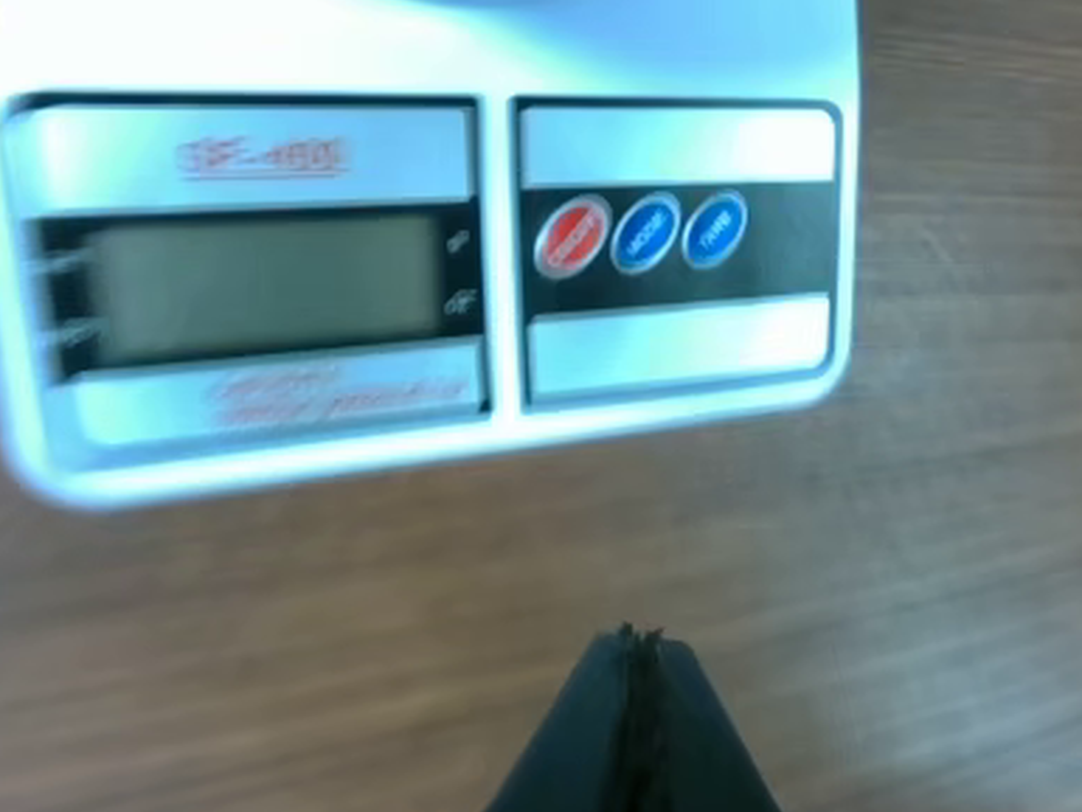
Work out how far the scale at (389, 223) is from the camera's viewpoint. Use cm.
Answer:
15.0 cm.
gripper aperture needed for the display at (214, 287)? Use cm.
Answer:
2.1 cm.
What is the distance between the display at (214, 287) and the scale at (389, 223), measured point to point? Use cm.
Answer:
2.9 cm.
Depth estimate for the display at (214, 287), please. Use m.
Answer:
0.141 m.
